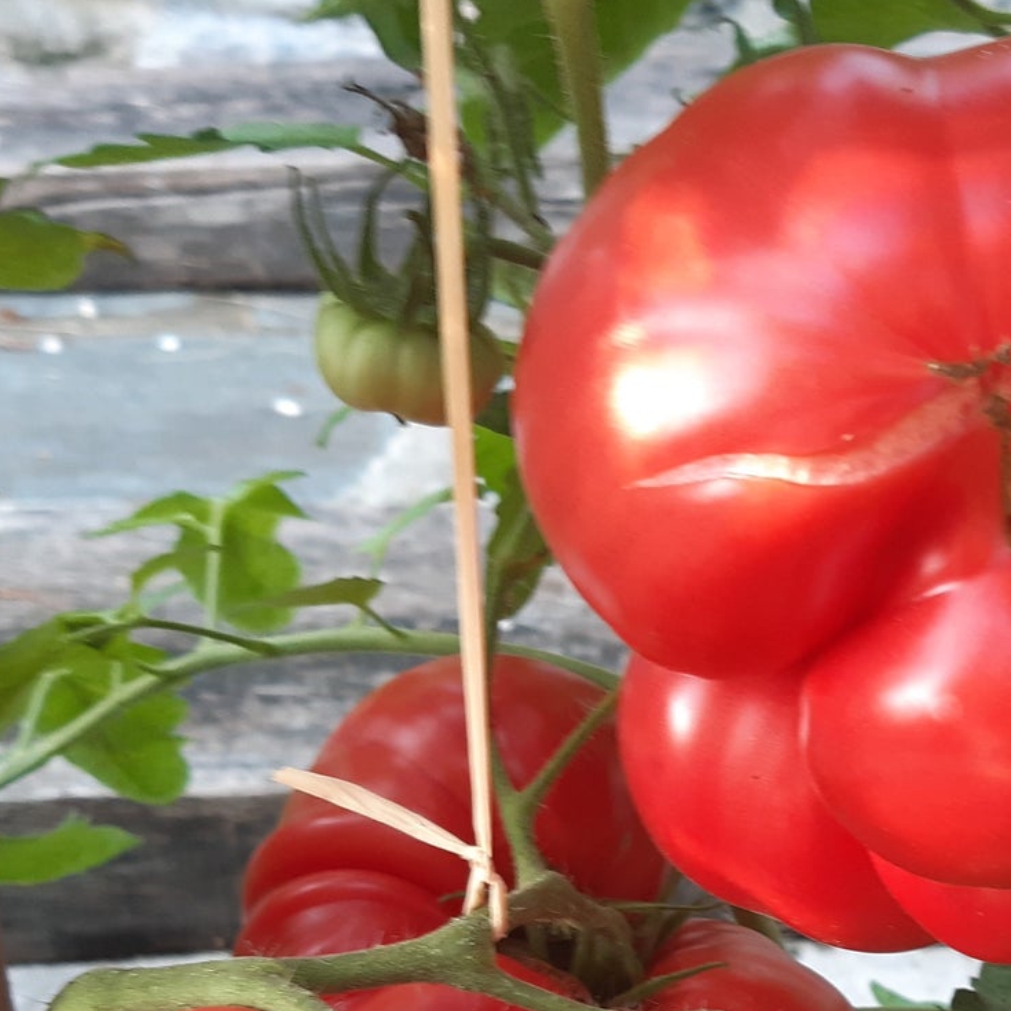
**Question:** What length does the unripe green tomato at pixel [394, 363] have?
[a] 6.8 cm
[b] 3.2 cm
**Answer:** b

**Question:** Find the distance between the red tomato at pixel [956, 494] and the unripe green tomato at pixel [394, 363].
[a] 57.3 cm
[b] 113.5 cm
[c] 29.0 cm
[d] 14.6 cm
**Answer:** d

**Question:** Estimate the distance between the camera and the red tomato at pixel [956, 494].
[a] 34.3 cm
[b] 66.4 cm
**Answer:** a

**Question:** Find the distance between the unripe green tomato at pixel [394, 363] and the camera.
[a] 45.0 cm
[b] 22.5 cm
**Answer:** a

